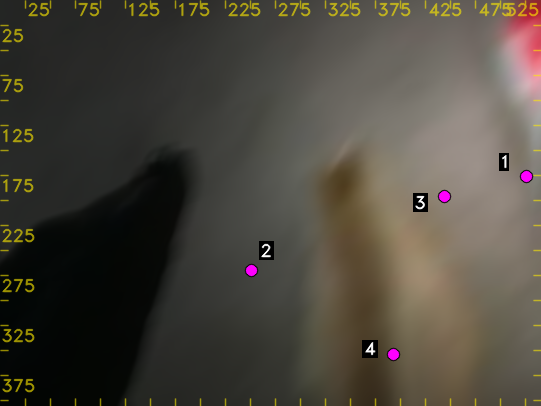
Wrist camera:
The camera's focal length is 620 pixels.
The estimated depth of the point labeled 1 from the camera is 28.6 cm.
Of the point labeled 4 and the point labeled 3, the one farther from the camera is the point labeled 3.
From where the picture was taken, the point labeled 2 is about 30.3 cm away.
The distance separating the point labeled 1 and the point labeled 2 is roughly 13.7 cm.
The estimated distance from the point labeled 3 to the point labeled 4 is 8.1 cm.
